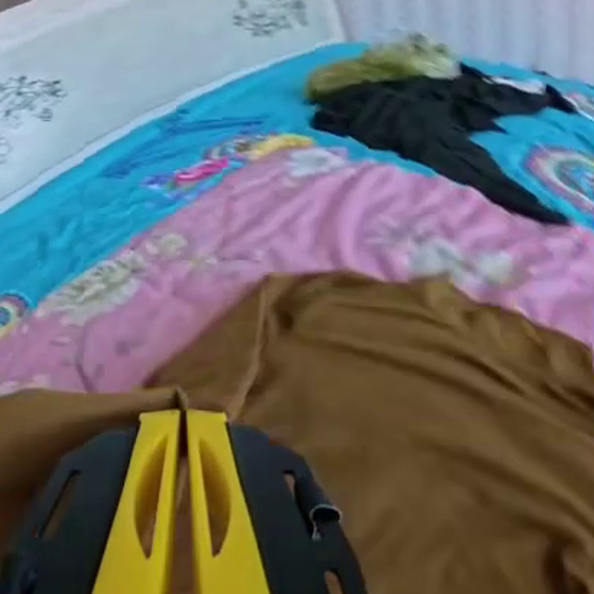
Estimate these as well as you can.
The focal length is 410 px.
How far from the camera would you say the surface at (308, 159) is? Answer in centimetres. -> Close to 74.2 centimetres.
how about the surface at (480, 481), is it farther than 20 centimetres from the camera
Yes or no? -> yes
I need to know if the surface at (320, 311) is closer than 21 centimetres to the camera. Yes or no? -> no
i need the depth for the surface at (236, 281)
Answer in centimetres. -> Estimated at 50.3 centimetres.
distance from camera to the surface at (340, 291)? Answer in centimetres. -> Estimated at 45.4 centimetres.
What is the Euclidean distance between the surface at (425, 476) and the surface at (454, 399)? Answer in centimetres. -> My estimate is 8.0 centimetres.
